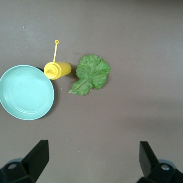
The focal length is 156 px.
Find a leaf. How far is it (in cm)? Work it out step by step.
Location: (91, 74)
Opposite edges: (85, 94), (97, 56)
Size in the image = √((97 − 85)² + (94 − 56)²) = 40 px
True size ≈ 14.4 cm
Depth = focal length × true size ÷ size in the image = 156 × 14.4 ÷ 40 = 56.2 cm
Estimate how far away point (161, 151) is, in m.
0.600
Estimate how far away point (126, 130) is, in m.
0.588
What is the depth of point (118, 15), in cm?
52.6
